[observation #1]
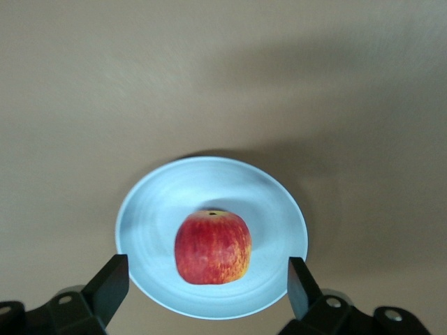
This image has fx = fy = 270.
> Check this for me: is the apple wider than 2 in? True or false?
True
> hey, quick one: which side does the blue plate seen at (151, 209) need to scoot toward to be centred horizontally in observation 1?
Right
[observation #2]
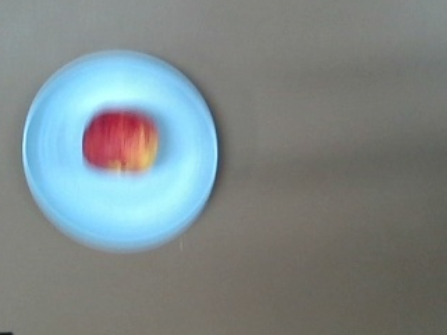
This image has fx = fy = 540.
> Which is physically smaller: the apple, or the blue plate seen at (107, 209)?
The apple
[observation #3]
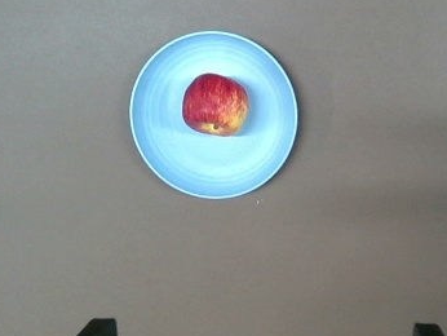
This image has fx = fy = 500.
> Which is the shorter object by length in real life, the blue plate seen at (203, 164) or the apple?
The apple
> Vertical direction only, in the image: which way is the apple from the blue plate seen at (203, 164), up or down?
Up
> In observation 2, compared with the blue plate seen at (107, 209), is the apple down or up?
Up
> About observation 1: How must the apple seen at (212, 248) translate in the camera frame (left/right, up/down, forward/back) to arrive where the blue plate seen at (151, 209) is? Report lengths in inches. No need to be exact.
Left: 3 in, up: 1 in, forward: 3 in
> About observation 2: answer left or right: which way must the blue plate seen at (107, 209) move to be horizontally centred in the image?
Right
